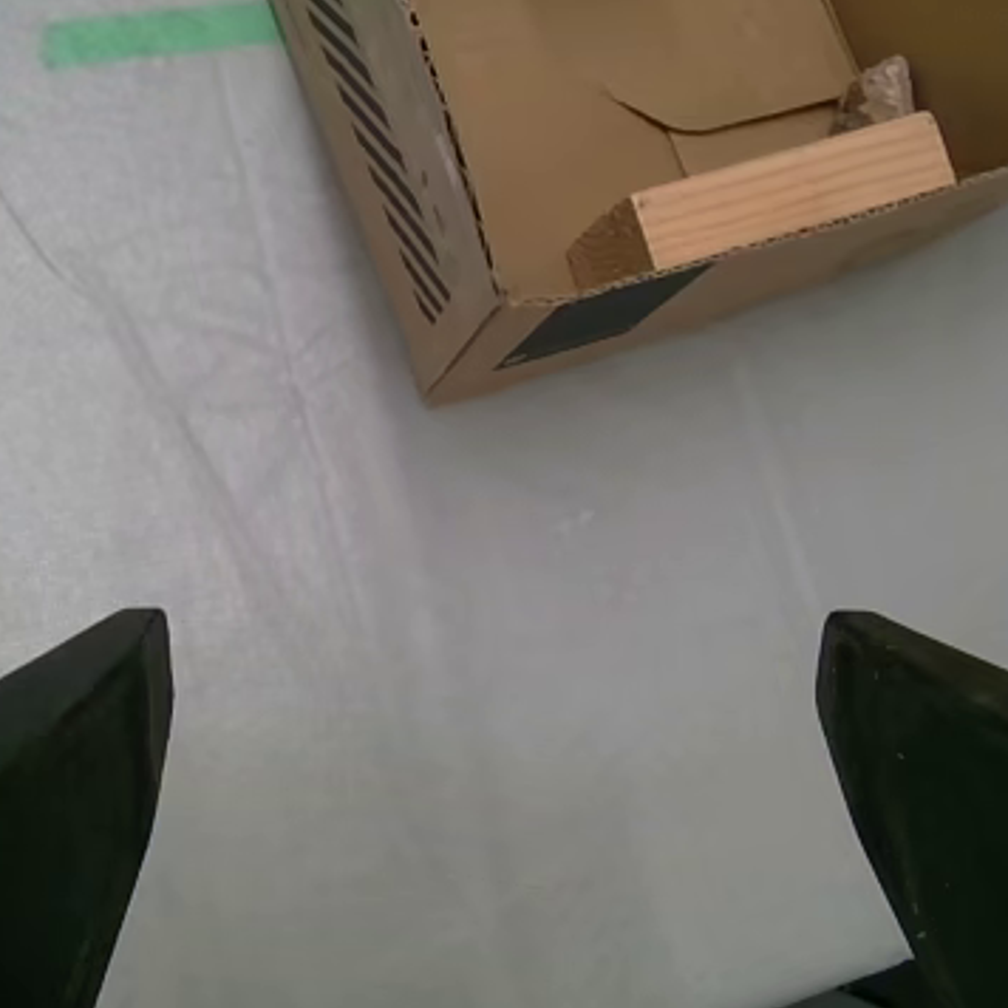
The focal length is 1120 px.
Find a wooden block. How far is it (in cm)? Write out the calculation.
Pixel: (689, 222)
Opposite edges: (570, 254), (944, 149)
Apparent span = √((944 - 570)² + (254 - 149)²) = 388 px
Real span ≈ 12.4 cm
Distance = focal length · real span / apparent span = 1120 · 12.4 / 388 = 35.8 cm
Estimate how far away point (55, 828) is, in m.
0.077
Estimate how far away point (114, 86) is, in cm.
37.3
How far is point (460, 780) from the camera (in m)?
0.348
